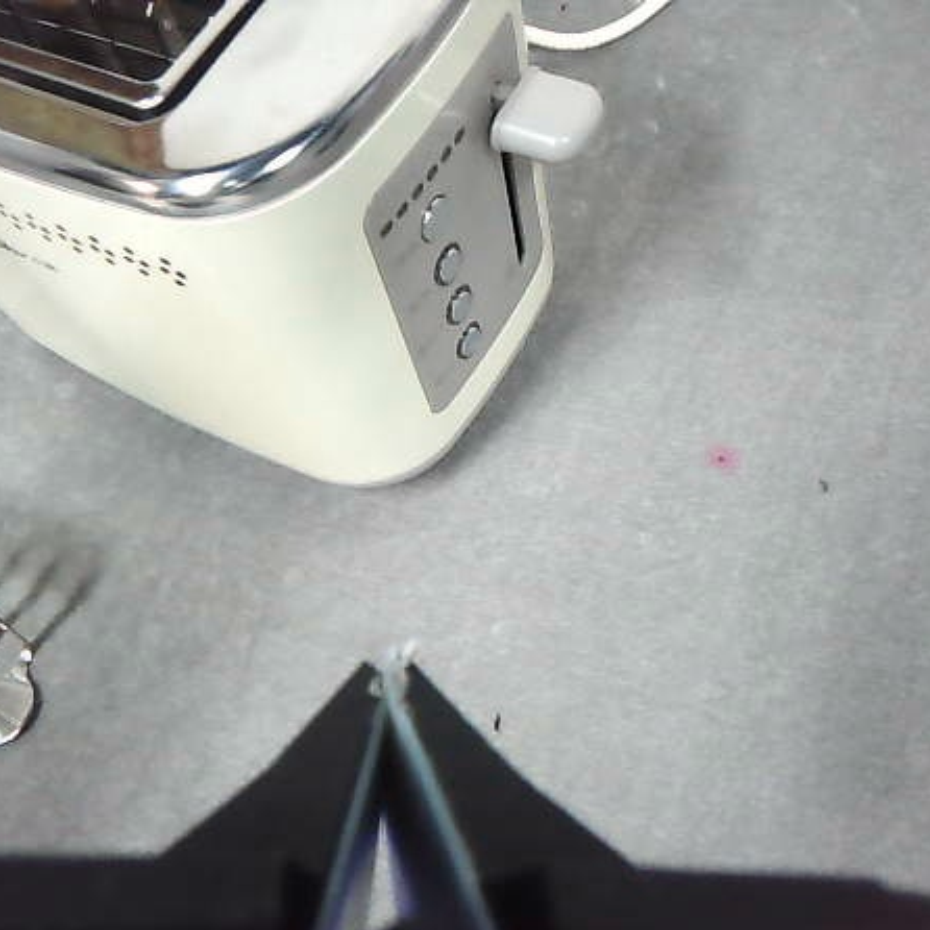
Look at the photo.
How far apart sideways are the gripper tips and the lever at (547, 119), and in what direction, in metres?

right by 0.043

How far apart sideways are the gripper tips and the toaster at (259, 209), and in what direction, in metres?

left by 0.035

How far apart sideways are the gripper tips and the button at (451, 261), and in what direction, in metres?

right by 0.015

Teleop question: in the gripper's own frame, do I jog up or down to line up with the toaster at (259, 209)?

up

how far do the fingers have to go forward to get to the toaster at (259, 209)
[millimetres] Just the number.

128

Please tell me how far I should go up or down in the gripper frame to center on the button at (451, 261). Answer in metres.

up by 0.035

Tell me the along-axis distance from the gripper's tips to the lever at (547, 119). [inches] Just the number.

7.3

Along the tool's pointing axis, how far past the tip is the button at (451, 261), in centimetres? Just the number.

18.8

